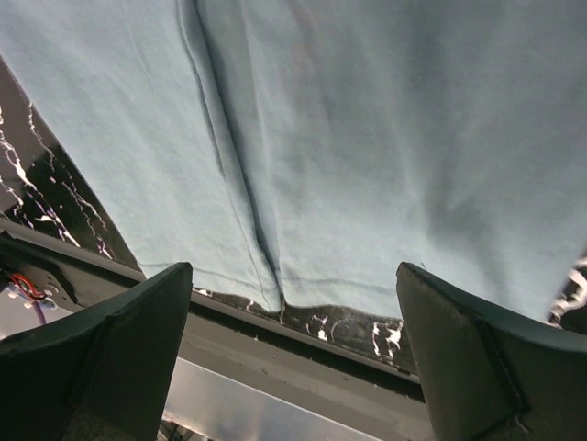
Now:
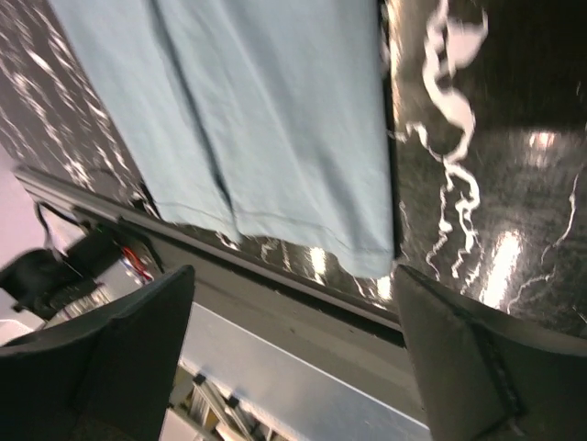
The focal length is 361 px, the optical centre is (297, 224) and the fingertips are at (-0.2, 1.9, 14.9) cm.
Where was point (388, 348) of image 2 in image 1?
[388, 395]
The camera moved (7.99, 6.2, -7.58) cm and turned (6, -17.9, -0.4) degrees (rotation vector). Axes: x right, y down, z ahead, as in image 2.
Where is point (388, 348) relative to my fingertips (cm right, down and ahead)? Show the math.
Match in image 1: (388, 395)
Lens distortion: small
With the camera's turn undone = (388, 395) rotated by (-6, 17.9, 0.4) degrees = (533, 476)
Disparity in x = 533 - 388 = 145 px
Pixels from centre = 533 - 297 = 236 px
Depth = (focal length * move right - pixels from centre * move ahead) / disparity = (361 * 7.99 - 236 * (-7.58)) / 145 = (2884.39 - (-1788.88)) / 145 = 4673.27 / 145 = 32.2 cm
Right of the camera: about 8.2 cm
Down from the camera: about 11.2 cm
Offset = (right, down, depth) - fingertips = (8.2, 11.2, 32.2) - (-0.2, 1.9, 14.9) = (8.4, 9.3, 17.3) cm
If I closed now, would that point be between the fingertips? no
